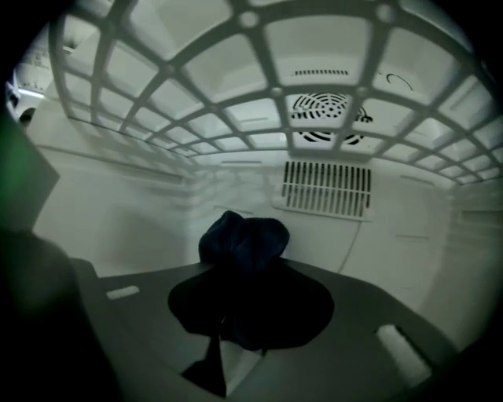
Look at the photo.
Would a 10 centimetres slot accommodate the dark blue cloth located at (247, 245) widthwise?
yes
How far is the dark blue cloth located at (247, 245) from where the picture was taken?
Its depth is about 8.9 centimetres.
